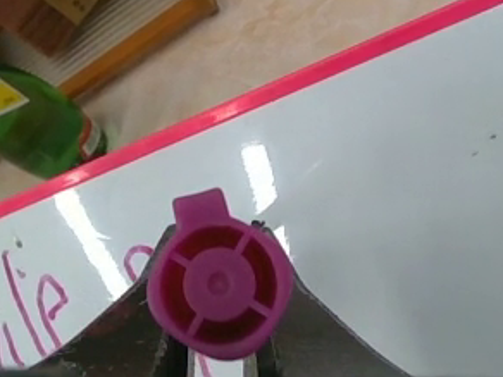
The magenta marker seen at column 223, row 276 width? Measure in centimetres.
1.6 centimetres
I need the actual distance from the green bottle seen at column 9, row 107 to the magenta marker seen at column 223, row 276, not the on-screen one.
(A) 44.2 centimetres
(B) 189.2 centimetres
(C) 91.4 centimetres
A
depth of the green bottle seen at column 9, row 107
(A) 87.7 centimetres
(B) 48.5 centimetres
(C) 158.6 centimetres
B
